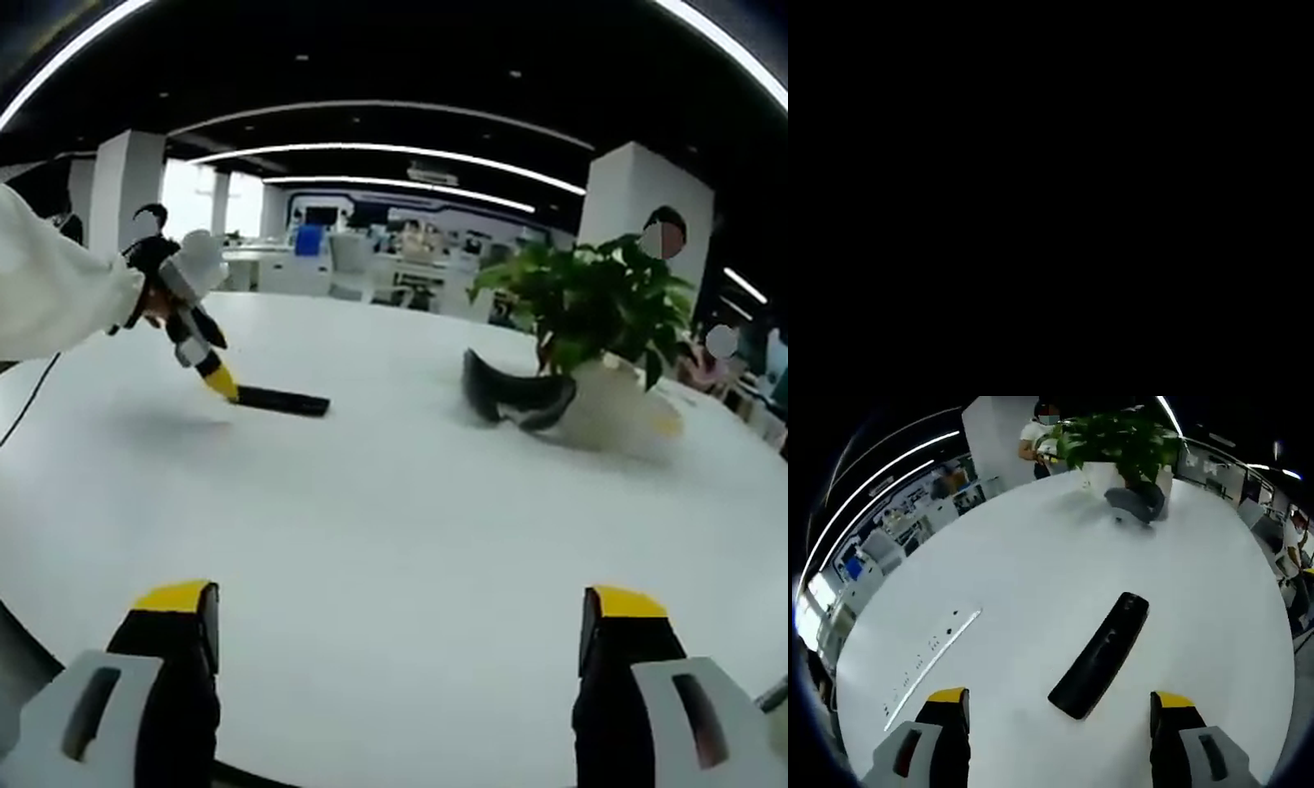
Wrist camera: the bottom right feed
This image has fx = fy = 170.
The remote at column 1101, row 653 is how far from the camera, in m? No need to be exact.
about 0.16 metres
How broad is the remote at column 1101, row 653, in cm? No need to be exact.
about 4 centimetres
